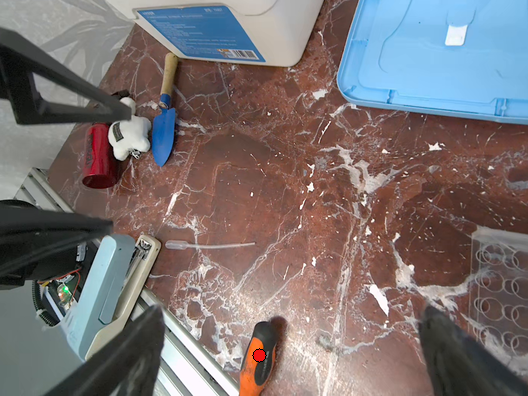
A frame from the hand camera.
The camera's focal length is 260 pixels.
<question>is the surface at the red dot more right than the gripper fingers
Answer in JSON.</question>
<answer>{"value": false}</answer>
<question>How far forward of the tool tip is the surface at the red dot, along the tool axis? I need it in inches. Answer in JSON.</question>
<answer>{"value_in": 3.5}</answer>
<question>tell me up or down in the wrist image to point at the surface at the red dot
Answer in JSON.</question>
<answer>{"value": "down"}</answer>
